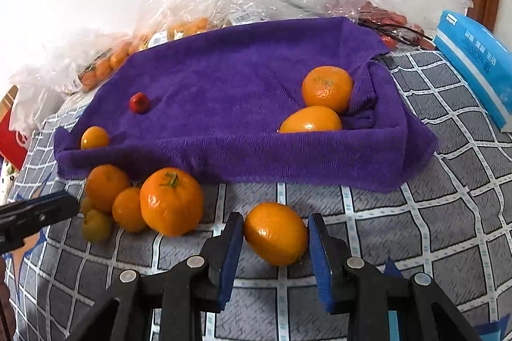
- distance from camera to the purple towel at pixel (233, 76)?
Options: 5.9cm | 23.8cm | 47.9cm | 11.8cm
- 23.8cm
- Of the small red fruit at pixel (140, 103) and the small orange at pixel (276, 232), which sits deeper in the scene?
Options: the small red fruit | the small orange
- the small red fruit
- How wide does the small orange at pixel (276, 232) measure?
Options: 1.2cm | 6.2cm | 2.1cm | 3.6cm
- 3.6cm
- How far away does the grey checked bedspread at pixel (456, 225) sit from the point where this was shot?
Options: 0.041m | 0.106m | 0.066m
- 0.106m
